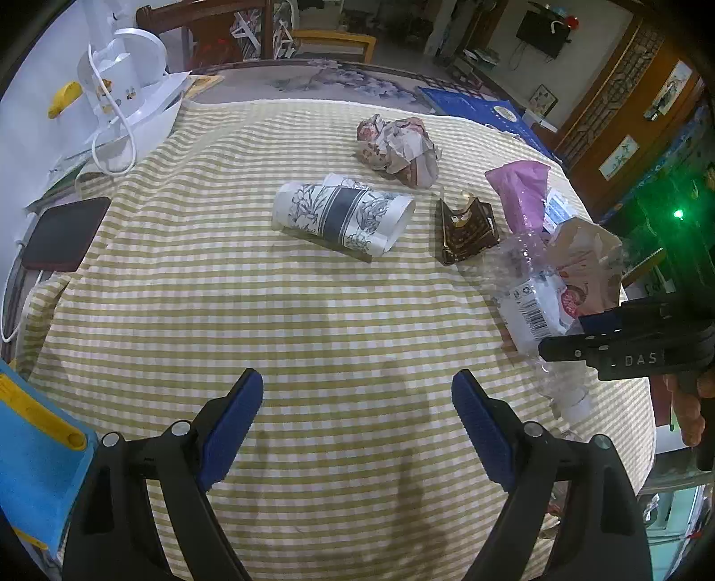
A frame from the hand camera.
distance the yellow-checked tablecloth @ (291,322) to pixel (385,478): 120 mm
